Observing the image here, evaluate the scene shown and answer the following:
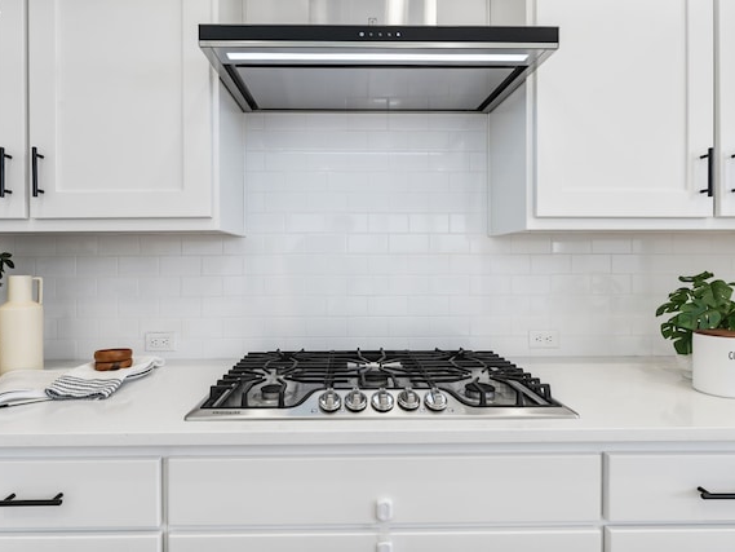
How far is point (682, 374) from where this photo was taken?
60.4 inches

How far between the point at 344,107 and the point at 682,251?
55.0 inches

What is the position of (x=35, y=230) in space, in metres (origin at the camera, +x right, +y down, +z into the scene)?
(-1.01, -0.14, 1.39)

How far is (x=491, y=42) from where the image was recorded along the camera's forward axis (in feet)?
4.02

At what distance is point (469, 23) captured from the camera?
1.53m

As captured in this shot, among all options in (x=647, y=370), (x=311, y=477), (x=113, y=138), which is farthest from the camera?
(x=647, y=370)

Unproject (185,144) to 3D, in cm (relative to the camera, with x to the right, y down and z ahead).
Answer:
(-54, -39, 138)

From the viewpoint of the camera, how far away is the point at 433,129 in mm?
1788

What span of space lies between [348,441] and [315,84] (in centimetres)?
110

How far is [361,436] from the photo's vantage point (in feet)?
3.43

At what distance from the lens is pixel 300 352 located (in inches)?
66.7

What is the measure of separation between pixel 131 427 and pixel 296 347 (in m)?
0.79

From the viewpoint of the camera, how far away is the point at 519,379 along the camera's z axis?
1351 millimetres

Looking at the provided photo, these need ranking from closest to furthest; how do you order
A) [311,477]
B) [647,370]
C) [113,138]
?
[311,477]
[113,138]
[647,370]

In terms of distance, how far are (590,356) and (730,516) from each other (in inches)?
30.3

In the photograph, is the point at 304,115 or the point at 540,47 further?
the point at 304,115

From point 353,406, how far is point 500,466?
0.36m

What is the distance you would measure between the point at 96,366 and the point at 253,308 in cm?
56

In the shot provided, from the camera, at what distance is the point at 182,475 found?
3.44 feet

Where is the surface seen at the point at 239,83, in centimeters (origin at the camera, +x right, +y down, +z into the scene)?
(-41, -62, 149)

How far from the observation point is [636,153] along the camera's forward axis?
1435mm

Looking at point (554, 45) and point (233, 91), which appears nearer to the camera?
point (554, 45)

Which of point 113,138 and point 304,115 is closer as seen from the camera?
point 113,138
